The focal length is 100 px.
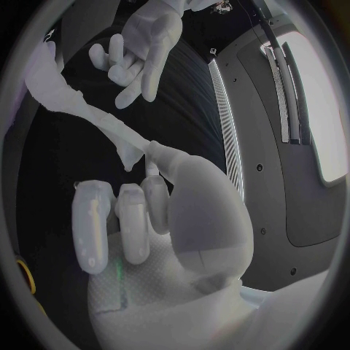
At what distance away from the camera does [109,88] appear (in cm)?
49.6

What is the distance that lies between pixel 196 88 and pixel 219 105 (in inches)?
26.01

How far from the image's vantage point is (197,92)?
1.14 m

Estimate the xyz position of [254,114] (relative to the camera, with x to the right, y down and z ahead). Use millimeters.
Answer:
(1202, -708, 1024)

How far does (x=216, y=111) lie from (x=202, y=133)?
731 mm

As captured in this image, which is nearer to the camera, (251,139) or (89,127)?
(89,127)

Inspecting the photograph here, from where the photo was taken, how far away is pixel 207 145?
108.7cm

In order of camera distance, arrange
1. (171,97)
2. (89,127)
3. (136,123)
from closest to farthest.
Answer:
(89,127), (136,123), (171,97)

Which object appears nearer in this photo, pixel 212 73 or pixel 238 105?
pixel 238 105

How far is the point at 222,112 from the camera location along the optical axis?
4.775ft

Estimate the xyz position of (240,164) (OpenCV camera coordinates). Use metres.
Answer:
(0.957, -0.117, 1.185)

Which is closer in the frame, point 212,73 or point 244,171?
point 244,171

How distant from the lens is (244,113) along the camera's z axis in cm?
117.2

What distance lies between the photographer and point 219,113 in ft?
4.94

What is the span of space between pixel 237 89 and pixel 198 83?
29.67 inches

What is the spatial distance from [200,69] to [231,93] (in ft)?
2.27

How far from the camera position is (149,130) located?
650 mm

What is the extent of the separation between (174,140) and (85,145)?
625 millimetres

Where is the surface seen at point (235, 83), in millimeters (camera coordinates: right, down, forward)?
(1178, -1356, 1289)

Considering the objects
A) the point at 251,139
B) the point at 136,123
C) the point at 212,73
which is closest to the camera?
the point at 136,123

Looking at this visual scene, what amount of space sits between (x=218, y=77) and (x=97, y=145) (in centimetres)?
240.4

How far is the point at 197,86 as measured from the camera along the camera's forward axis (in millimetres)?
1183

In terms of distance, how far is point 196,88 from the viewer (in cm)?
115.8
